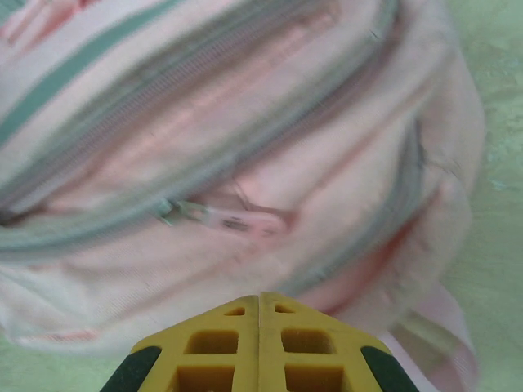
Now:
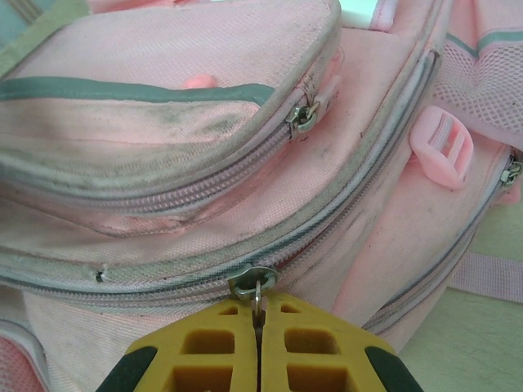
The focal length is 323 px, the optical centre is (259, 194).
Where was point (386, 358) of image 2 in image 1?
on the gripper
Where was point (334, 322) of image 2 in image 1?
on the gripper
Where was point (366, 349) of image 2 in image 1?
on the gripper
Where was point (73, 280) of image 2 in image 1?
out of view
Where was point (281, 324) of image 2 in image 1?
on the gripper
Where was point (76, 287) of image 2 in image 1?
out of view
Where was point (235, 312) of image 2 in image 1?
on the gripper
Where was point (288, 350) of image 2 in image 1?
on the gripper
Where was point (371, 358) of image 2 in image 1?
on the gripper
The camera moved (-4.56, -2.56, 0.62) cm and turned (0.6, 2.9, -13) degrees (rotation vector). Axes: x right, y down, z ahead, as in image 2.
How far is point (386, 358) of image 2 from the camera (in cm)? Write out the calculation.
Same point in image 1: it moves with the camera, so can't triangulate
Depth by eye ≈ 6.1 cm
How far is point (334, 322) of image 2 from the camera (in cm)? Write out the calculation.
Same point in image 1: it moves with the camera, so can't triangulate
Depth by eye ≈ 7.4 cm
